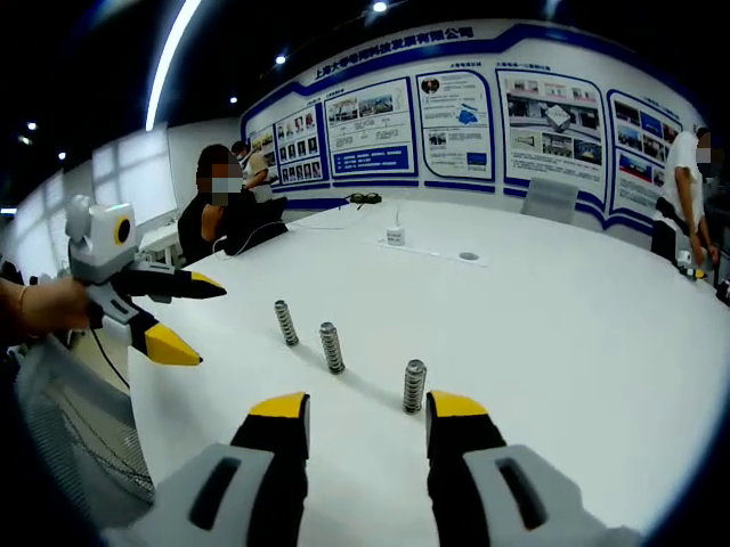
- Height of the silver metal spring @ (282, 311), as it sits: 5.5 centimeters
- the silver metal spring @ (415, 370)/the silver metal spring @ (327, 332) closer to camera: the silver metal spring @ (415, 370)
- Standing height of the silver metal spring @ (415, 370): 5.8 centimeters
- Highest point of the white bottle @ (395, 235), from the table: 4.1 centimeters
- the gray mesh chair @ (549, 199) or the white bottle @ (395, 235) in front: the white bottle
